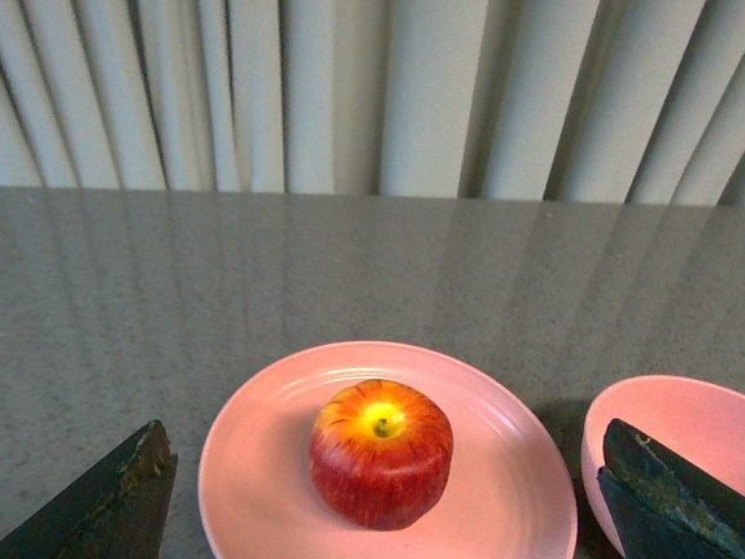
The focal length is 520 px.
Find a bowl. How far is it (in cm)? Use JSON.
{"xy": [670, 423], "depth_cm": 30.2}
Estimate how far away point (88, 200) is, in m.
0.59
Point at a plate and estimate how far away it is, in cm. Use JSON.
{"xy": [500, 546], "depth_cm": 26.1}
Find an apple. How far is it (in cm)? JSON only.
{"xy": [380, 453], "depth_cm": 23.1}
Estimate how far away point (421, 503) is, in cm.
23.6
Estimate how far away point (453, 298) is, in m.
0.46
